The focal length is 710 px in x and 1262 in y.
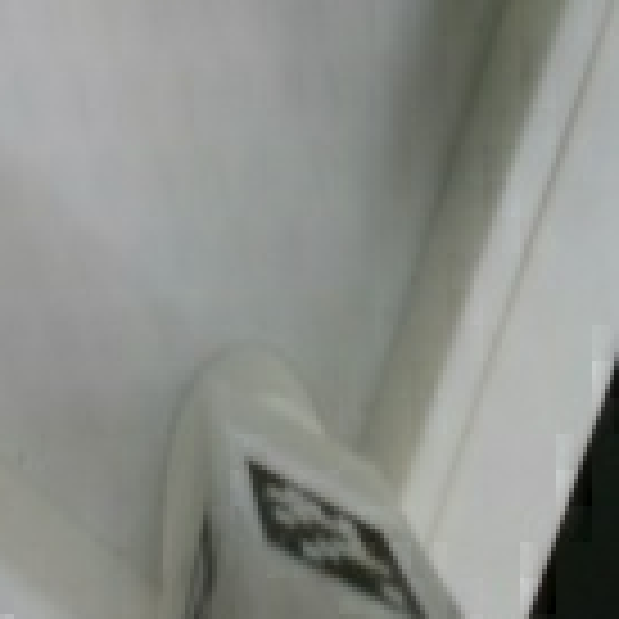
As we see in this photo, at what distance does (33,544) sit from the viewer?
0.123m

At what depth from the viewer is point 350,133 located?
0.143 meters

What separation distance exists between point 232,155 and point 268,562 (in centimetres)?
7.7

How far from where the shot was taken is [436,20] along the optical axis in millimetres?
144

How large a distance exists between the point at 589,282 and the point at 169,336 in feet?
0.253

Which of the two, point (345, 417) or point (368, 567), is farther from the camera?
point (345, 417)

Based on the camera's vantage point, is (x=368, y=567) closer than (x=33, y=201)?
Yes

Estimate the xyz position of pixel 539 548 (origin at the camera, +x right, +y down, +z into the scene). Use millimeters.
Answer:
(41, 24, 129)

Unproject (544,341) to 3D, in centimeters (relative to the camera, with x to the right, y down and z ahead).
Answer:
(4.1, 0.3, 12.6)

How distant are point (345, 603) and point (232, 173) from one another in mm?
78

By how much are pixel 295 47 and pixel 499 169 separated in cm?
4.1

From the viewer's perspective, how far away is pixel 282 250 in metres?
0.142

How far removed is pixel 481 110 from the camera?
141mm

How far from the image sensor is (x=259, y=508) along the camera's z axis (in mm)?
81

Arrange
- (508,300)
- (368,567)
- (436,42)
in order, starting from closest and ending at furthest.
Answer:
1. (368,567)
2. (508,300)
3. (436,42)

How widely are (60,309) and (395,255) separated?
2.62 inches

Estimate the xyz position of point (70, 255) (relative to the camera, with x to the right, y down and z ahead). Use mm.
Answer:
(-46, -6, 134)

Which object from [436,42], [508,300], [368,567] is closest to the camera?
[368,567]

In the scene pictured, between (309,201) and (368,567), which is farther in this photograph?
(309,201)

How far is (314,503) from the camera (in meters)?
0.093

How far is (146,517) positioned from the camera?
0.141m

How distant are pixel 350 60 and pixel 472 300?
0.124ft

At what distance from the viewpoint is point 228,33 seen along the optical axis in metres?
0.137
